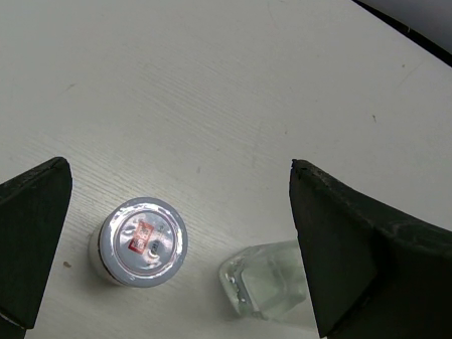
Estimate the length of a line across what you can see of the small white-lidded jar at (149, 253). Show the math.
Actual span ≈ 6.0 cm
Edges: (110, 214), (171, 275)
Apparent span = √((171 − 110)² + (275 − 214)²) = 86 px
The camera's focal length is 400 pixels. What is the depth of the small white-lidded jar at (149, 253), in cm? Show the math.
Depth = focal length × actual span ÷ apparent span = 400 × 6.0 ÷ 86 = 27.9 cm
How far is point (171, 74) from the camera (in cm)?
43.5
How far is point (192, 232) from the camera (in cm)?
38.2
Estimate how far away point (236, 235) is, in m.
0.395
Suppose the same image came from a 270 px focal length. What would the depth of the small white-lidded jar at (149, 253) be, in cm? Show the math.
Depth = focal length × actual span ÷ apparent span = 270 × 6.0 ÷ 86 = 18.8 cm
